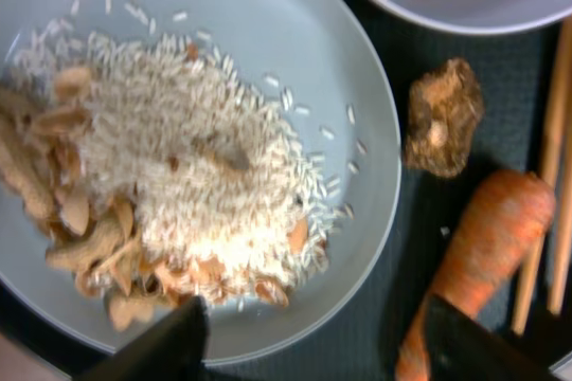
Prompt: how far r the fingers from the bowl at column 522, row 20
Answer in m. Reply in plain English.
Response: Measured at the fingertips, my distance to the bowl at column 522, row 20 is 0.106 metres.

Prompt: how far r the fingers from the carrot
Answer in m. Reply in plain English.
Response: Measured at the fingertips, my distance to the carrot is 0.090 metres.

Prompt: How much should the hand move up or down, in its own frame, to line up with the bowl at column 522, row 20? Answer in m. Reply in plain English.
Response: The up/down offset of the bowl at column 522, row 20 from the tool axis, in the gripper's frame, is 0.073 metres up.

